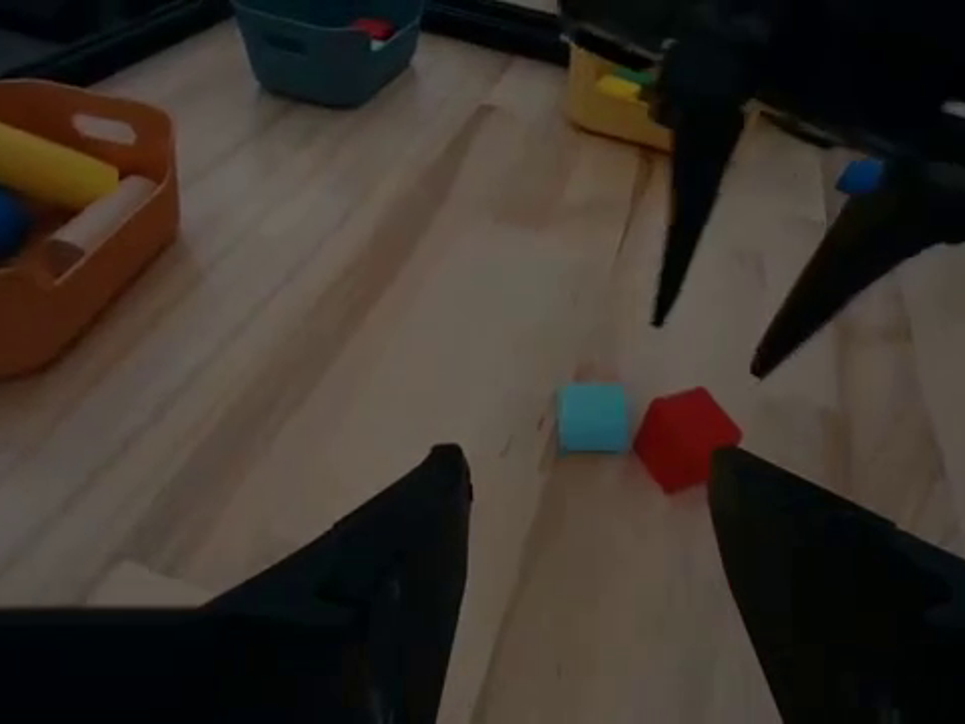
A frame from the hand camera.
1. Does the small light blue cube seen at 594,415 measure more than 5.8 centimeters in width?
no
2. Looking through the camera, how would the small red cube seen at 686,437 have to move, left/right, up/down and forward/back, to end up at the small light blue cube seen at 594,415? Measure in cm.
3.5 centimeters left, 0.7 centimeters up, 2.2 centimeters forward
